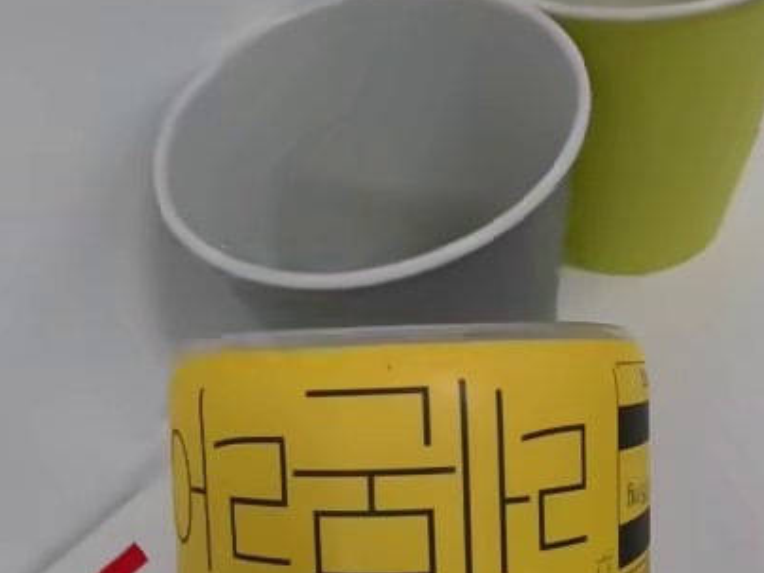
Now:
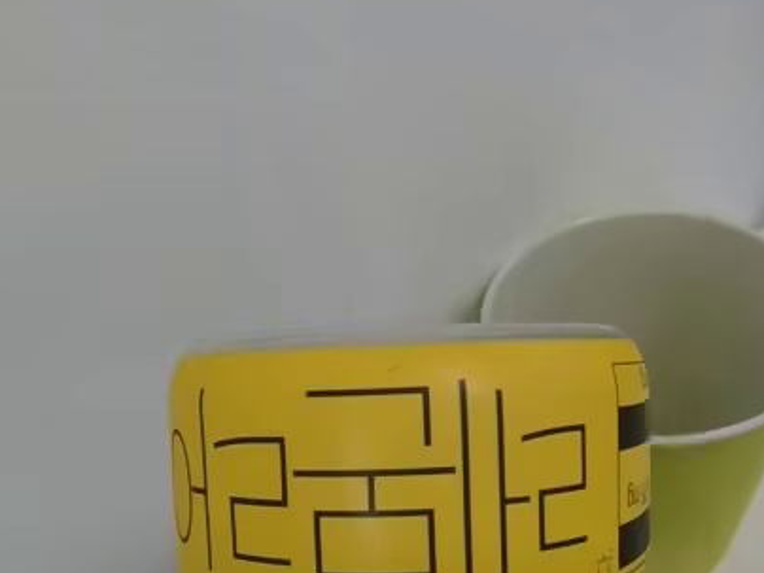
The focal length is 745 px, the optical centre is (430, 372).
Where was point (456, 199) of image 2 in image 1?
out of view
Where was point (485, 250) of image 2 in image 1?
out of view
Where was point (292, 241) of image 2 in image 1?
out of view
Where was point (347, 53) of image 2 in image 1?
out of view
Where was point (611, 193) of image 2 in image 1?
out of view
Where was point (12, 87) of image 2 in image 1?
out of view
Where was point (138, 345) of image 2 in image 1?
out of view
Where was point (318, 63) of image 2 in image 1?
out of view
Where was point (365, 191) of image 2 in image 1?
out of view
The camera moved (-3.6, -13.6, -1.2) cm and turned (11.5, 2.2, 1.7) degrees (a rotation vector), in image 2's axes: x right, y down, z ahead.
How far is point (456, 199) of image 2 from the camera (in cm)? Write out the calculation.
Match in image 1: out of view, so can't triangulate
Estimated depth ~ 45.2 cm
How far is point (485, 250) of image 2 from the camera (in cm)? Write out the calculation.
Match in image 1: out of view, so can't triangulate
Estimated depth ~ 49.1 cm
